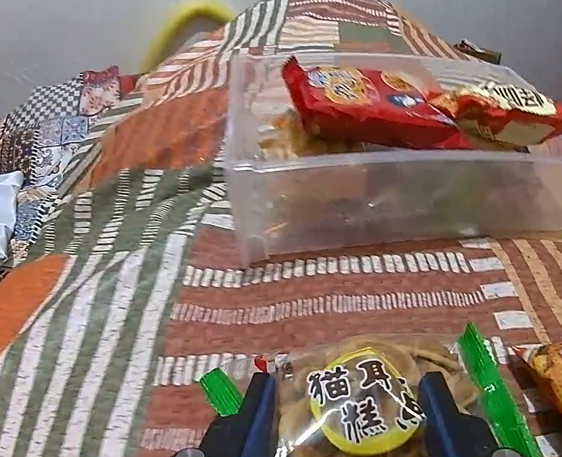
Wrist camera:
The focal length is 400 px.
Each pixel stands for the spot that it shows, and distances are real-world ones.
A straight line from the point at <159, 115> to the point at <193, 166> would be 5 inches long.
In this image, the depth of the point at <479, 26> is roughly 60 inches.
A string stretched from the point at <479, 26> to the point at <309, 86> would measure 70 inches.
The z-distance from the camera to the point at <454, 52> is 22 inches.
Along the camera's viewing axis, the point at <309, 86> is 9 inches out.
